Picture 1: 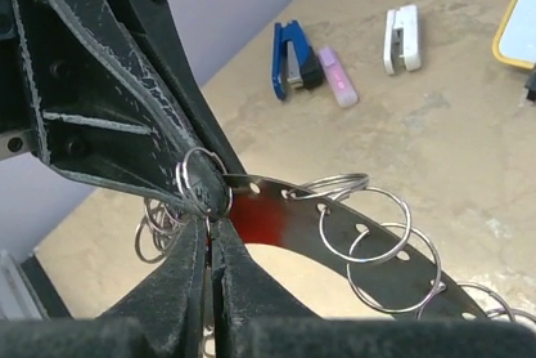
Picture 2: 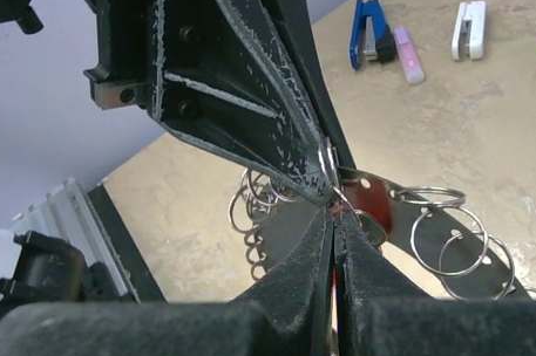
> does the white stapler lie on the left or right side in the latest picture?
right
